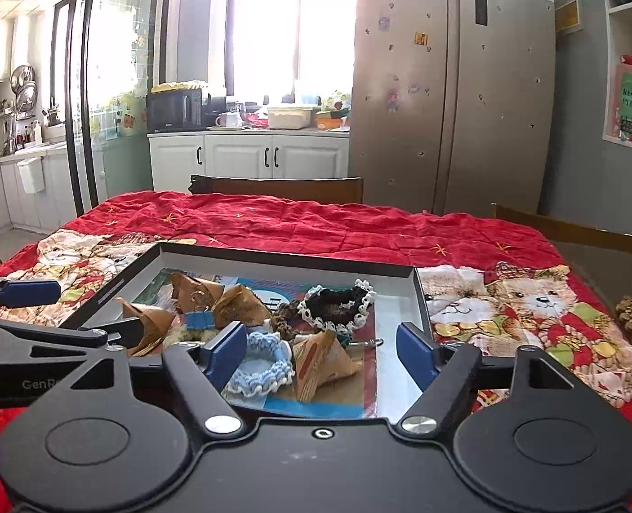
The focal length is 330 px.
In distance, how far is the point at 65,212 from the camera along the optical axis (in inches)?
84.25

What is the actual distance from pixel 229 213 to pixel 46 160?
2.622 m

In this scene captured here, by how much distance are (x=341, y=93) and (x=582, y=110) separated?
133.8cm

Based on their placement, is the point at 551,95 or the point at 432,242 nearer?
the point at 432,242

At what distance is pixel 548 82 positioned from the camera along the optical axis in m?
1.056

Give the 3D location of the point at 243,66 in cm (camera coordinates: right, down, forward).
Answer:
(-53.0, -137.1, 210.6)

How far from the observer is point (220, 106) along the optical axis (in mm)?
2014

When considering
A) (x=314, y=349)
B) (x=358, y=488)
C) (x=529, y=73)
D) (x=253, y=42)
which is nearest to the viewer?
(x=358, y=488)

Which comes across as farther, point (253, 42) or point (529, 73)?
point (253, 42)

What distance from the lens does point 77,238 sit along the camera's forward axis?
0.501m

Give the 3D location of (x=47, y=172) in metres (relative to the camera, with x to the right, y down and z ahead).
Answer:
(-2.236, -0.676, 2.055)

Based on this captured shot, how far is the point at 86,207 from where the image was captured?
1.686 metres

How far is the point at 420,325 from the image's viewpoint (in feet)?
0.982

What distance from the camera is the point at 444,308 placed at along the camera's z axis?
35.3 centimetres

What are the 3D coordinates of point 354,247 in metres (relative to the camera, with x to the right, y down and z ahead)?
(0.057, -0.013, 0.493)

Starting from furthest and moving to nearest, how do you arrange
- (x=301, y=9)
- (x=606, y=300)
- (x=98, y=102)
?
(x=301, y=9), (x=98, y=102), (x=606, y=300)

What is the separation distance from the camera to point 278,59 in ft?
6.692

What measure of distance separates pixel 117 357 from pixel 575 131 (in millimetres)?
1576

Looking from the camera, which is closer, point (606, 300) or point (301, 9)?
point (606, 300)

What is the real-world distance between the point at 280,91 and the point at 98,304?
2.190m

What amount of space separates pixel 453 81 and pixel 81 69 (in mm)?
1934

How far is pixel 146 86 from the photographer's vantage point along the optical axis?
1965 millimetres

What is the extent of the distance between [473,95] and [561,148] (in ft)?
1.565
